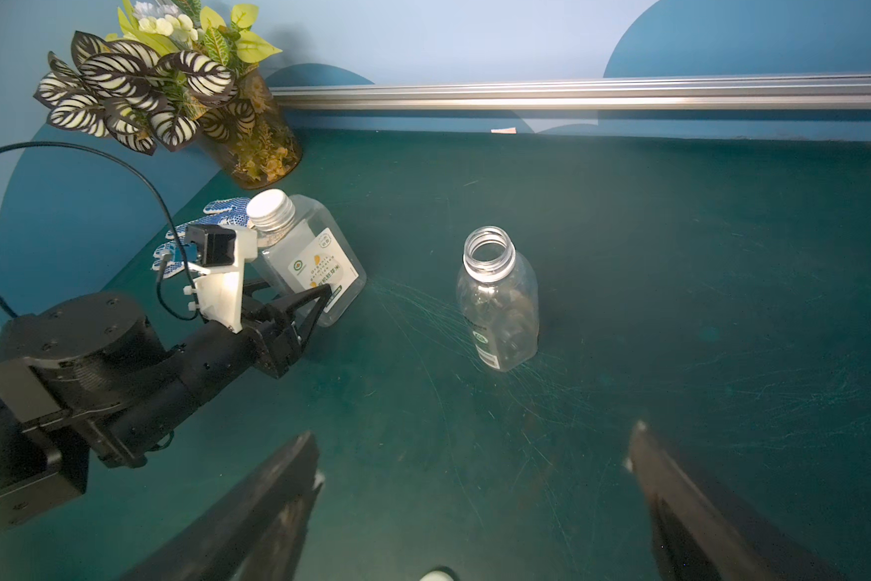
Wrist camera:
If the rectangular bottle at 312,262 started tipping sideways toward the uncapped round bottle at 498,304, which side of the rectangular bottle at 312,262, left or right as the camera sees it, would need a brace? -> Right.
If you removed whichever of the white cap at 270,208 or the uncapped round bottle at 498,304 is further right in the image, which would remain? -> The white cap.
Ranking the objects by how close they appear to the image's bottom edge, closest first, does the white cap at 270,208 rank above the uncapped round bottle at 498,304? -> No.
Which way should the gripper move sideways to bump into the white cap at 270,208, right or left, from the camera's view? -> Left.
